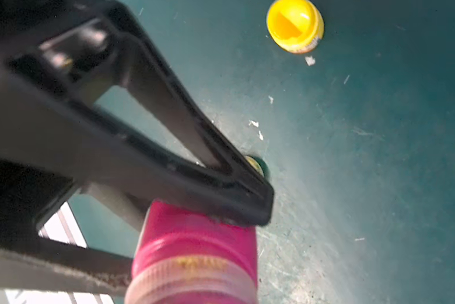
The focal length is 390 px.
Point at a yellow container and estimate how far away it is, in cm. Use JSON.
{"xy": [296, 24], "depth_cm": 26.2}
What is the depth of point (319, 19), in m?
0.270
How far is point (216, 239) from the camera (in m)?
0.105
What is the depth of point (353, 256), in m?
0.264
